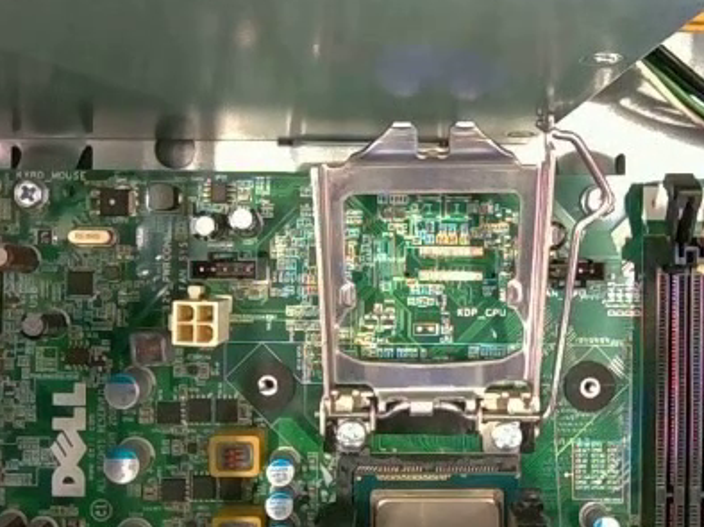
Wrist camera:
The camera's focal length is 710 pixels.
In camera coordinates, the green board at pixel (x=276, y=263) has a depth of 167mm.
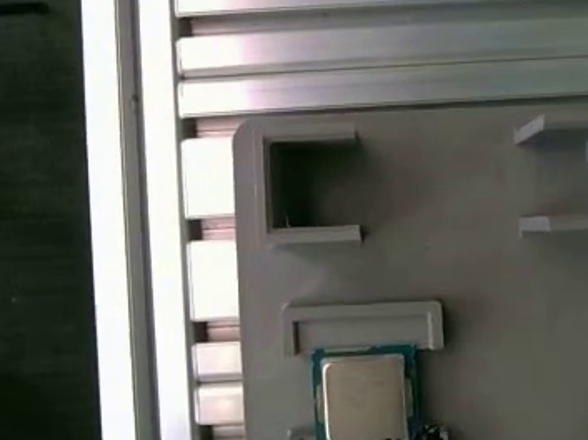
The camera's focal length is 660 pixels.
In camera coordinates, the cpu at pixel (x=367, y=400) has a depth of 237mm.
